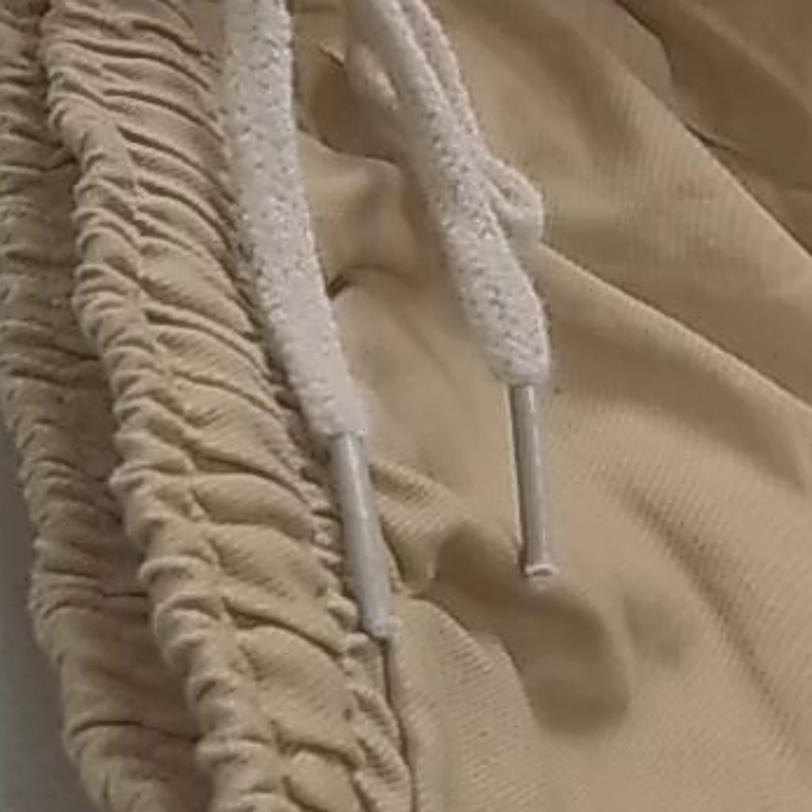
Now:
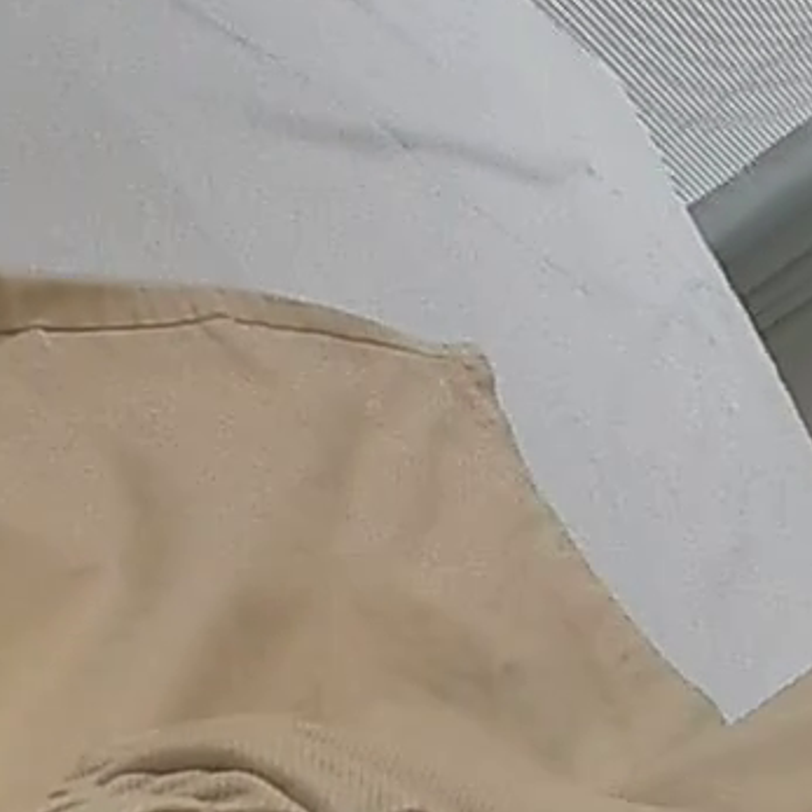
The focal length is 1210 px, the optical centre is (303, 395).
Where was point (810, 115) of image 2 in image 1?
out of view
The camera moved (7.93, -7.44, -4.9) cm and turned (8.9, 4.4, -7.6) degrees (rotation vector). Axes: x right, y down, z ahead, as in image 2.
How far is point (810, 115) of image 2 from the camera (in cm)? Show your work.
In image 1: out of view, so can't triangulate
Estimated depth: about 182.3 cm
